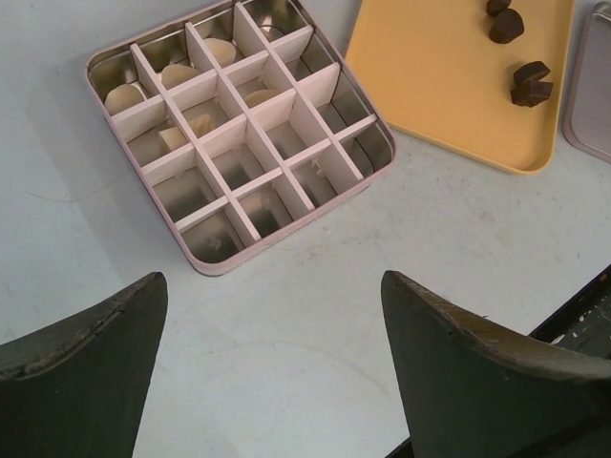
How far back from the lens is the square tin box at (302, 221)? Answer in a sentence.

Its depth is about 0.300 m.

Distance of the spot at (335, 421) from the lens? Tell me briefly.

Roughly 0.324 m.

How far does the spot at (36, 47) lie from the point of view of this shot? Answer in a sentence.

It's about 0.336 m away.

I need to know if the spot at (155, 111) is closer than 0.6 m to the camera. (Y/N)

Y

